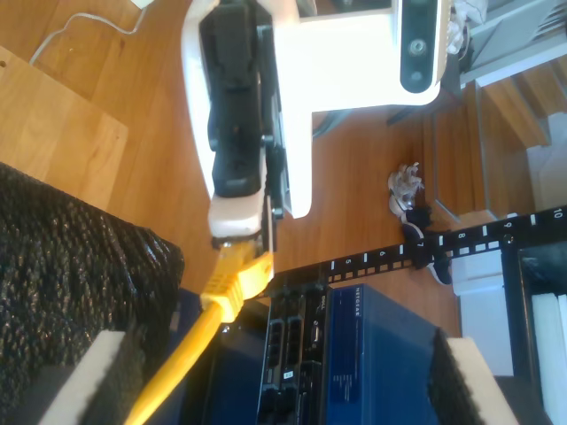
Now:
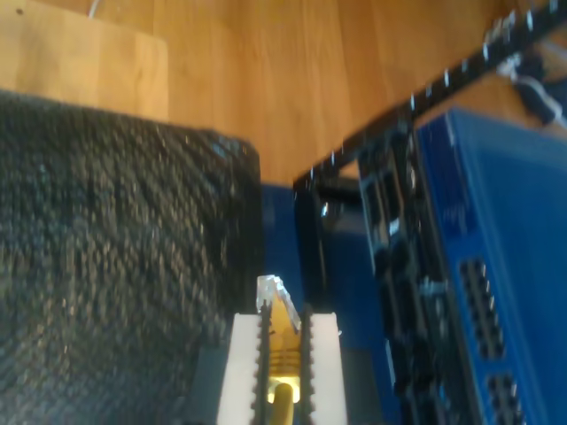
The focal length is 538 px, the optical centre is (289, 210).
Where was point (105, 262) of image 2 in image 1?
[15, 343]
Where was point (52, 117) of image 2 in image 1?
[11, 189]
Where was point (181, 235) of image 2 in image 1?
[92, 328]
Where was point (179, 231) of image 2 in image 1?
[92, 324]
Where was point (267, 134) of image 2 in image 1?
[177, 206]
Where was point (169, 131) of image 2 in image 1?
[112, 223]
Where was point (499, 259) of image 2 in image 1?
out of view
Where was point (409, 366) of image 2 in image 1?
out of view
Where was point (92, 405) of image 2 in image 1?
out of view
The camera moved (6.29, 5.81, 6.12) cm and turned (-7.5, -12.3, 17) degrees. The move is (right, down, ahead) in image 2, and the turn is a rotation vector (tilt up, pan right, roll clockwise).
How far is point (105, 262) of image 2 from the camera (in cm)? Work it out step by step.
Match in image 1: (15, 343)
Lens distortion: small
Without the rotation = (15, 343) rotated by (7.5, 12.3, -17) degrees = (187, 315)
Disparity in x = 187 - 105 = 82 px
Pixels from centre = 187 - 289 = -102 px
Depth = (focal length * move right - pixels from centre * move ahead) / disparity = (538 * 6.29 - (-102) * 6.12) / 82 = (3384.02 - (-624.24)) / 82 = 4008.26 / 82 = 48.9 cm
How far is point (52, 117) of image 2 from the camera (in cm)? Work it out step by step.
Match in image 1: (11, 189)
Lens distortion: small
Without the rotation = (11, 189) rotated by (7.5, 12.3, -17) degrees = (138, 183)
Disparity in x = 138 - 52 = 86 px
Pixels from centre = 138 - 289 = -151 px
Depth = (focal length * move right - pixels from centre * move ahead) / disparity = (538 * 6.29 - (-151) * 6.12) / 86 = (3384.02 - (-924.12)) / 86 = 4308.14 / 86 = 50.1 cm
